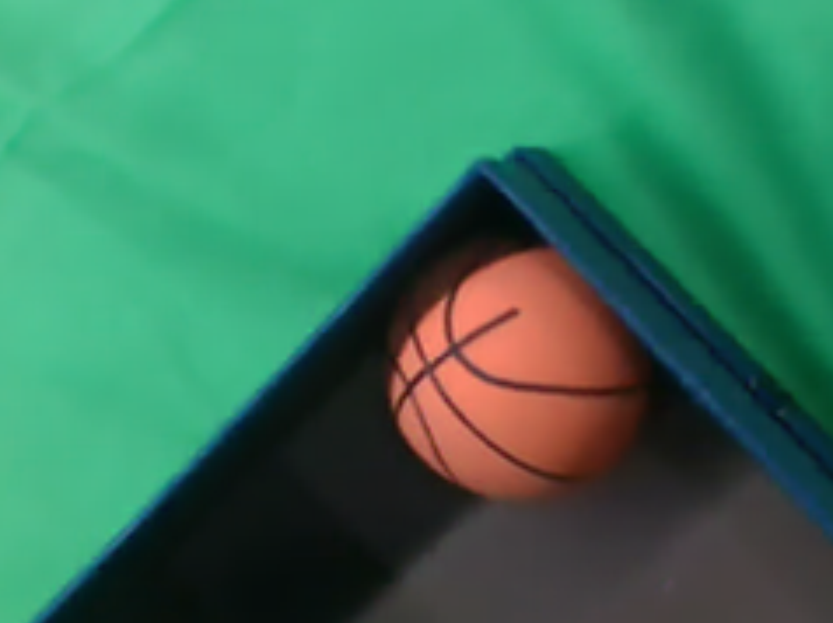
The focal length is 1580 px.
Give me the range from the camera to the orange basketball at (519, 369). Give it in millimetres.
It's 334 mm away.

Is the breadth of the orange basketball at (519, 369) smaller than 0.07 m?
yes

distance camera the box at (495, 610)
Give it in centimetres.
Its depth is about 39.7 cm.

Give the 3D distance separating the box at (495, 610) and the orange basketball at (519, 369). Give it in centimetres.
Looks like 9.1 cm.

